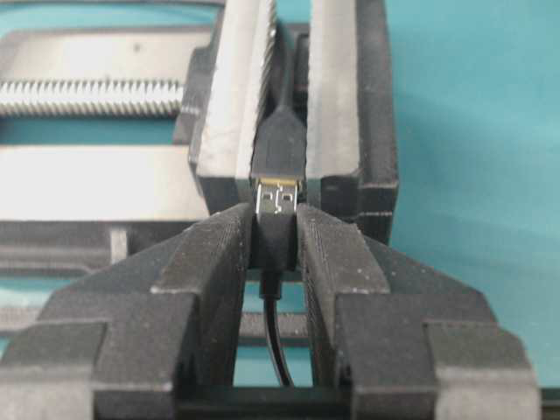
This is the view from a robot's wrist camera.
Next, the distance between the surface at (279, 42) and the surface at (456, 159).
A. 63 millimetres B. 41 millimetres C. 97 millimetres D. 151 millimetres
C. 97 millimetres
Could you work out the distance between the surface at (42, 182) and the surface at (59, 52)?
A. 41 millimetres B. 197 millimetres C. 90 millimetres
C. 90 millimetres
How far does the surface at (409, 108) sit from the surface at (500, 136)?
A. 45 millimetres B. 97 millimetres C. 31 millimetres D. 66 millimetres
A. 45 millimetres
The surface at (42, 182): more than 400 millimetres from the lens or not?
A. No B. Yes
A. No
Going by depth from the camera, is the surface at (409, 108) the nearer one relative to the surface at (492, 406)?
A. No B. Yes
A. No
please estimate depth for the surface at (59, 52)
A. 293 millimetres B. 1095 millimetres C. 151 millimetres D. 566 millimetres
A. 293 millimetres
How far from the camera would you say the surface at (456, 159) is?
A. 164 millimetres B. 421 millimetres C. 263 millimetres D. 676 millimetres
C. 263 millimetres
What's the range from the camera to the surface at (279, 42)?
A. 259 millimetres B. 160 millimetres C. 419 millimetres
A. 259 millimetres
